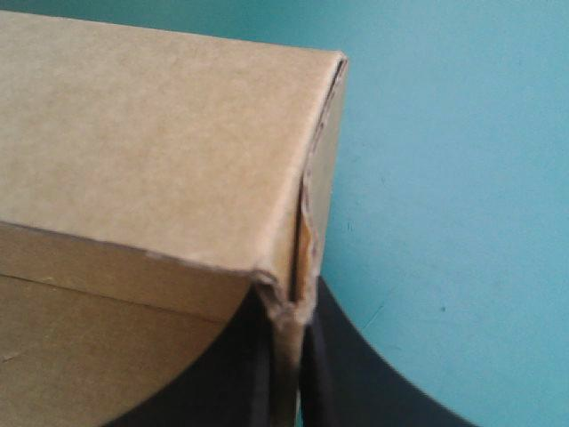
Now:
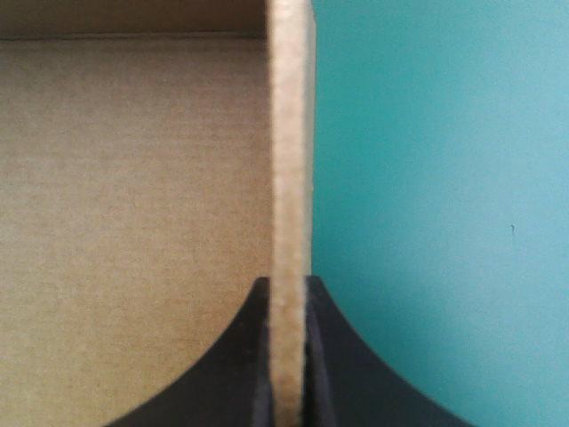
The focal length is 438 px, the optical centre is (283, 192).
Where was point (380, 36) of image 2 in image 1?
out of view
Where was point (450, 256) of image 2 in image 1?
[457, 91]
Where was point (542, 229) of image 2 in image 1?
[555, 68]
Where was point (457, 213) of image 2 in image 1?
[469, 43]
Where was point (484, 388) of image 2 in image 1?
[479, 225]
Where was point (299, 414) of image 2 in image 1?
on the gripper
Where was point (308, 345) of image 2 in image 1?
on the gripper
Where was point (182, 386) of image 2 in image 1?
on the gripper
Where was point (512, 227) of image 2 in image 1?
[525, 63]
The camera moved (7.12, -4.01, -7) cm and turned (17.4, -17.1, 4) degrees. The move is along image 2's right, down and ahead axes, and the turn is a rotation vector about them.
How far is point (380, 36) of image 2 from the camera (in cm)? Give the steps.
Same point in image 1: out of view, so can't triangulate
Estimated depth ≈ 42.9 cm
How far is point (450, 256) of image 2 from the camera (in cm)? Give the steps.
Same point in image 1: (457, 91)
Lens distortion: small
Without the rotation = (457, 91) rotated by (-17.4, 17.1, -4) degrees = (622, 202)
Parallax in x = 622 − 450 = 172 px
Pixels from centre = 622 − 283 = 339 px
Depth = (focal length × move right − pixels from centre × move ahead) ÷ parallax = (438 × 7.12 − 339 × (-7)) ÷ 172 = (3118.56 − (-2373)) ÷ 172 = 5491.56 ÷ 172 = 31.9 cm
